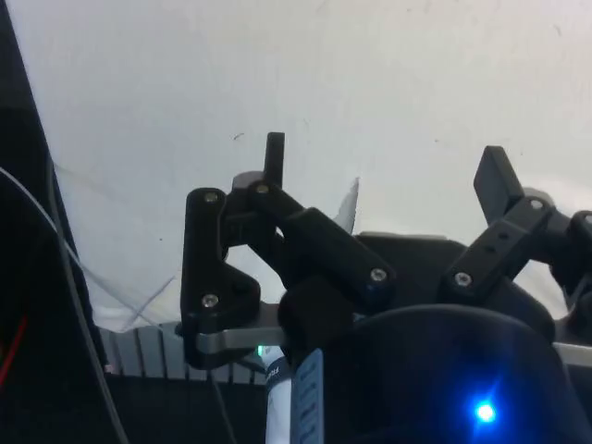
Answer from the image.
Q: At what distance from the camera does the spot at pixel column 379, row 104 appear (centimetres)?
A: 60.6
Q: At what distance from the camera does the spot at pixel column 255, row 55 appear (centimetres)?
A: 57.1
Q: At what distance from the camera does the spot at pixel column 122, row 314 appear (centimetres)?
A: 89.2
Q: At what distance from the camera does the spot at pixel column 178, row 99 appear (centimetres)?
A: 61.2
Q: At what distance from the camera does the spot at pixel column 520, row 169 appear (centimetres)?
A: 66.2
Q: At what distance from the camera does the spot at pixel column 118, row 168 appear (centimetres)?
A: 68.5
